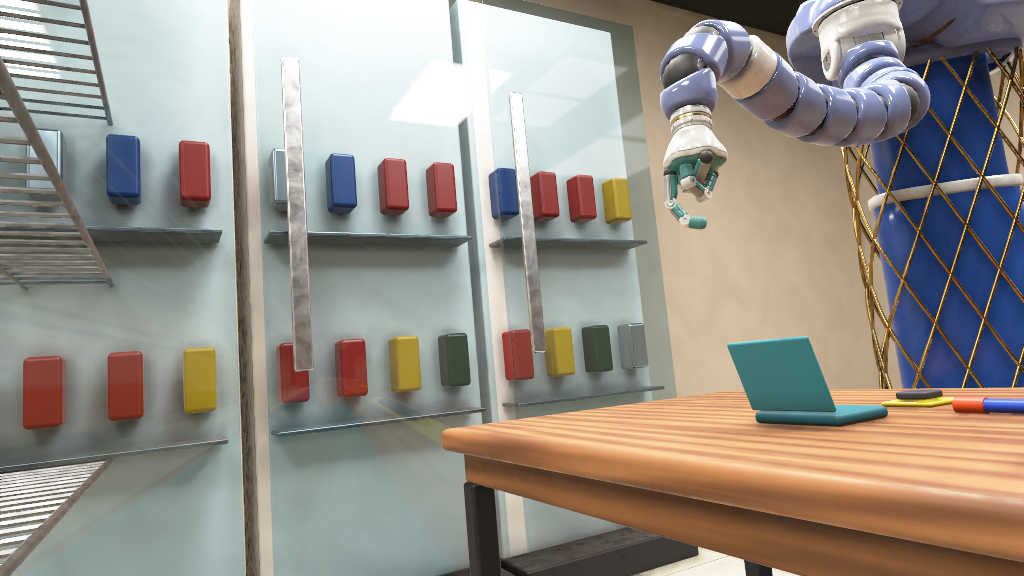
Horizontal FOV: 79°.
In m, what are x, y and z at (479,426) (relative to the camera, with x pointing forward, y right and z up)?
(1.281, -0.067, -0.284)

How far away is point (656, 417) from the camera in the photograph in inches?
45.12

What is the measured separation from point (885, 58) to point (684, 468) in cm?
116.8

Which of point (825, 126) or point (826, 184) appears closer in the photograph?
point (825, 126)

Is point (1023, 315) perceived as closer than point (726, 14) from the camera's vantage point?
Yes

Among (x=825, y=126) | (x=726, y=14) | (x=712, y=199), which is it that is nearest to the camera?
(x=825, y=126)

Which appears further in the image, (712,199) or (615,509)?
(712,199)

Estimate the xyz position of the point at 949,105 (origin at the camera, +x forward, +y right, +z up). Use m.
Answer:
(1.562, 1.095, 0.457)

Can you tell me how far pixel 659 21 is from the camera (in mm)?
4336

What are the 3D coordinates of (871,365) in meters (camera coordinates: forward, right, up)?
(4.886, 2.813, -0.607)

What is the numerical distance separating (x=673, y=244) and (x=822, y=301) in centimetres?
149.2

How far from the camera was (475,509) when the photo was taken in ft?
3.977

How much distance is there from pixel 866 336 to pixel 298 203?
456.6 centimetres

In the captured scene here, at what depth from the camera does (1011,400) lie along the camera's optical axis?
78.6 cm

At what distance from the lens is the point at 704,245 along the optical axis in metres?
4.213

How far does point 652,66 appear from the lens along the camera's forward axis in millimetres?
4236

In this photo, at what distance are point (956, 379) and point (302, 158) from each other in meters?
1.958

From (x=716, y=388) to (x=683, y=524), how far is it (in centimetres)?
355.3

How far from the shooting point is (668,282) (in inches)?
157.79

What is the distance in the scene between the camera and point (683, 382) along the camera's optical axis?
394.0 centimetres

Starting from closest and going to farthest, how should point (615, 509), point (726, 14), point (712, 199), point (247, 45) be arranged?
point (615, 509) → point (247, 45) → point (712, 199) → point (726, 14)

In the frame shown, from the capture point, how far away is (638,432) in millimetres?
946

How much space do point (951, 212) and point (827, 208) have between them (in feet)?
12.134
